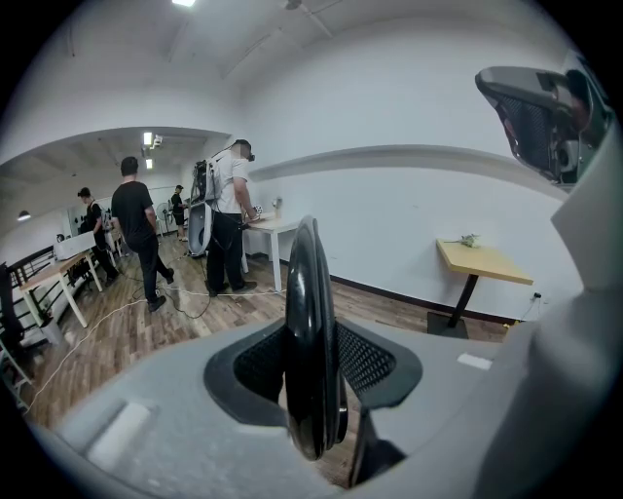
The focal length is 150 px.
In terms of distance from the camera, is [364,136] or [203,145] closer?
[364,136]

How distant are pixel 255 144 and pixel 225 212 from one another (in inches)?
53.52

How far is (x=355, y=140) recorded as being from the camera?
3.798 ft

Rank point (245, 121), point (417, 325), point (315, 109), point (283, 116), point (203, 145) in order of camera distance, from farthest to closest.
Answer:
point (203, 145) → point (245, 121) → point (283, 116) → point (315, 109) → point (417, 325)

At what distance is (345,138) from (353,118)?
0.720ft

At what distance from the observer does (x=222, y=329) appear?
3.527 ft

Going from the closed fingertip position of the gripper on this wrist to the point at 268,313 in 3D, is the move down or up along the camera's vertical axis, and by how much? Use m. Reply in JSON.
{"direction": "down", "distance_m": 0.600}

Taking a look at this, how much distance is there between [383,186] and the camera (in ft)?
4.127

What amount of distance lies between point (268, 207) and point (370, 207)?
1583mm

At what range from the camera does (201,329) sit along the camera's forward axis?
1033 mm

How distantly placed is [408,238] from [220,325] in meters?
1.920

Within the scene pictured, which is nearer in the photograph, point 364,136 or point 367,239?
point 364,136

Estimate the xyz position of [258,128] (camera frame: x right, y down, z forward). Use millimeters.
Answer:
(-767, -1766, 1786)

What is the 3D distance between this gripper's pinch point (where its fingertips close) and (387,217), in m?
1.449

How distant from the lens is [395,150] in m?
1.088

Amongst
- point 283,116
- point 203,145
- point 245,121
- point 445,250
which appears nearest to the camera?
point 445,250

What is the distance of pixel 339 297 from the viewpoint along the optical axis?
1552 millimetres

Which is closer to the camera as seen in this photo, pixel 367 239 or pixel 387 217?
pixel 387 217

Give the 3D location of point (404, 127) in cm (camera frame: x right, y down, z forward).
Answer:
(78.3, -98.3, 88.8)

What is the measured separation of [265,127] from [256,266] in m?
2.129

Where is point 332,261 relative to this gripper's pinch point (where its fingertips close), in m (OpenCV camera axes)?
(0.278, 0.145, 1.716)

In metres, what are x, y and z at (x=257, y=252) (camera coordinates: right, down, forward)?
(-0.982, 0.132, 2.668)

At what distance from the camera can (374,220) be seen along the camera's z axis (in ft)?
4.575

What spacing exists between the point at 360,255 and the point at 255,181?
207.0 cm

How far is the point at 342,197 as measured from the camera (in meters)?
1.532

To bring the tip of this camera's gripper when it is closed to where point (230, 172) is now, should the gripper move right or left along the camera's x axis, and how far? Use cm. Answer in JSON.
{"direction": "left", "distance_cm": 76.7}

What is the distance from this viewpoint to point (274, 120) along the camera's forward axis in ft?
5.209
